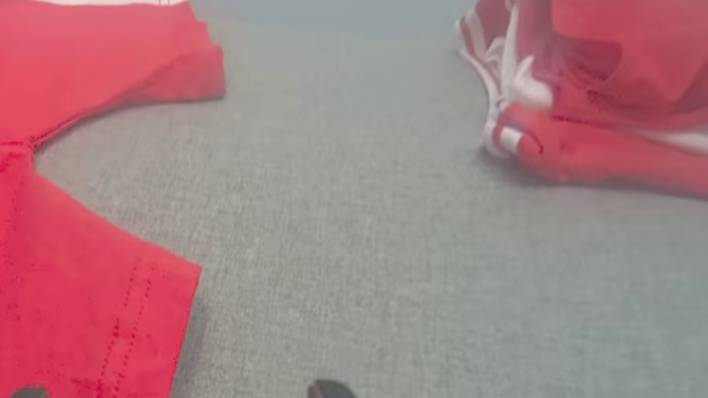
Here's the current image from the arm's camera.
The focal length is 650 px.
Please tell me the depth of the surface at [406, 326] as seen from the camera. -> 20.6 centimetres
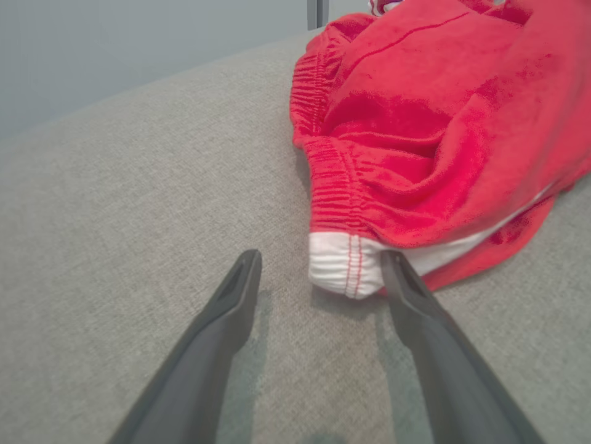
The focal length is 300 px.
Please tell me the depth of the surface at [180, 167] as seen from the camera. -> 17.5 centimetres
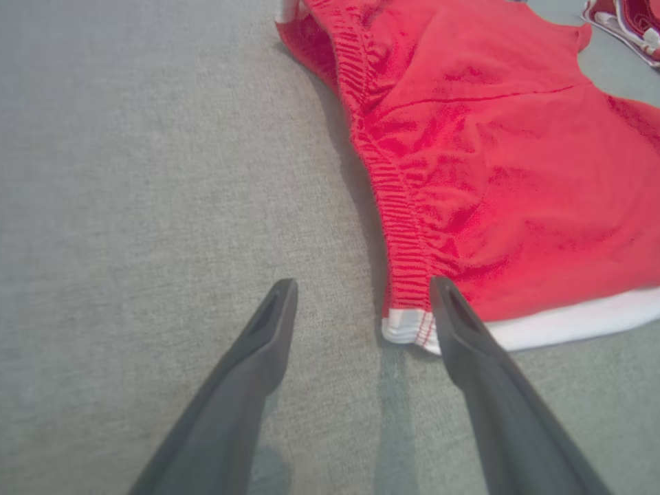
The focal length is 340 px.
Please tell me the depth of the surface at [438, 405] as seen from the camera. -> 12.4 centimetres
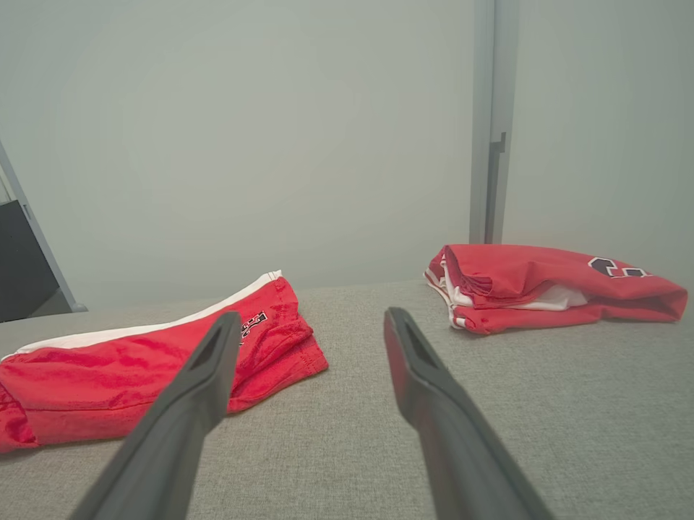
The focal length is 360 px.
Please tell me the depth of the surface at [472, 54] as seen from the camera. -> 64.8 centimetres
